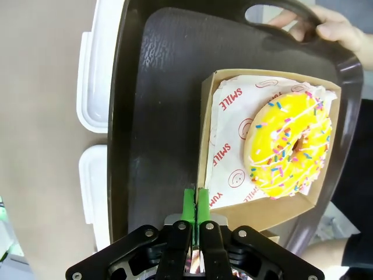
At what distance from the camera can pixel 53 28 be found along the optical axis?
0.30 m

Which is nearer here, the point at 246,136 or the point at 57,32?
the point at 246,136

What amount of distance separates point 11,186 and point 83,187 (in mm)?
204

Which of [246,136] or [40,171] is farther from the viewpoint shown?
[40,171]

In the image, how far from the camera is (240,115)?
146 mm

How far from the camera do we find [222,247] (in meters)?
0.08

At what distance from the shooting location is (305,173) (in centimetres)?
15.8

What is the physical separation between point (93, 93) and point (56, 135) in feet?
0.38

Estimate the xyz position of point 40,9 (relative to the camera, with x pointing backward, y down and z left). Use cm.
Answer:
(-27.5, -26.3, 28.5)

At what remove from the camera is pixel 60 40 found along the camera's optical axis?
0.31 meters

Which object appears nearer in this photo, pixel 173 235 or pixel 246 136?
pixel 173 235

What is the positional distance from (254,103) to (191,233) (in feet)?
0.32

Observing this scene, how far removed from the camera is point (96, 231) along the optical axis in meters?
0.43

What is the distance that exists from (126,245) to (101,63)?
33.6 cm

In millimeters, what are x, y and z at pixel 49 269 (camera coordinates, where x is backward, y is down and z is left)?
(-450, 365, 407)

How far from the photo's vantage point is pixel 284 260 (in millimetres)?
76

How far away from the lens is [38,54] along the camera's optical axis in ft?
1.00
